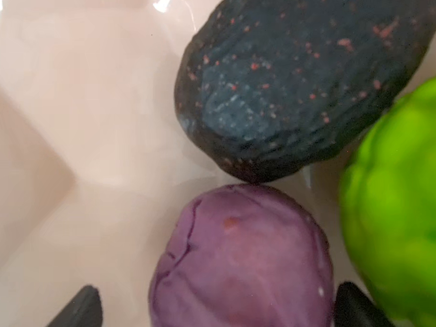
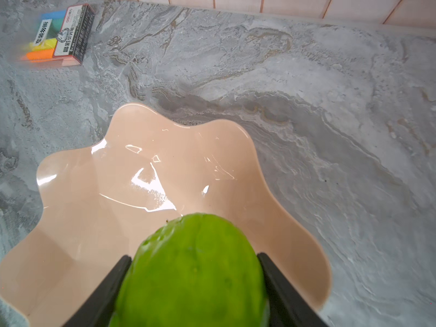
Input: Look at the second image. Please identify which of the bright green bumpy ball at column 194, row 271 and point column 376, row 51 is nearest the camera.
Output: bright green bumpy ball at column 194, row 271
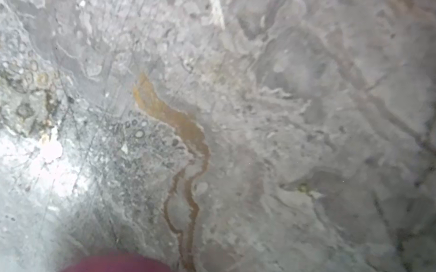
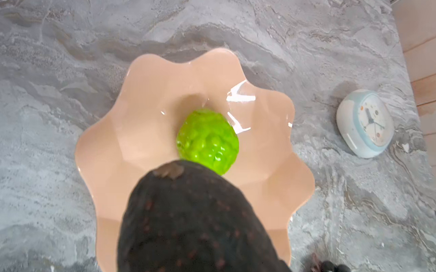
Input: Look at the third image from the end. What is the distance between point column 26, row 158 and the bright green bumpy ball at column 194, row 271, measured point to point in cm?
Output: 32.2
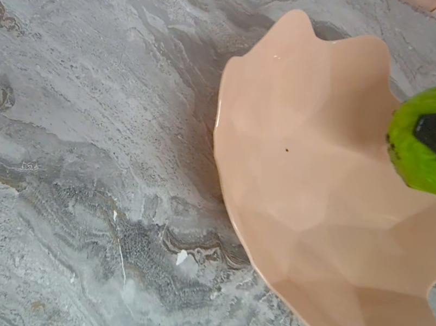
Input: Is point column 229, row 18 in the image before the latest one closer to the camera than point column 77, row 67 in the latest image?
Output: nope
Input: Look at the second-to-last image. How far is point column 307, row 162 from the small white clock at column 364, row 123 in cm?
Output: 11.4
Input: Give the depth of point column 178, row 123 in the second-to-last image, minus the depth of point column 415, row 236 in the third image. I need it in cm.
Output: 17.3
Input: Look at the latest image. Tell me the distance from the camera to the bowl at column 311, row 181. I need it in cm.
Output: 38.4
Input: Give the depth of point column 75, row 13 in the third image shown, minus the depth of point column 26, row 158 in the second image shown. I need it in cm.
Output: -14.2
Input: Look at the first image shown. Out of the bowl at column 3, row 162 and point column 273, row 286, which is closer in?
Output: point column 273, row 286
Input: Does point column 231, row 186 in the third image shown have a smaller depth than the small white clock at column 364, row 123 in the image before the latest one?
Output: yep
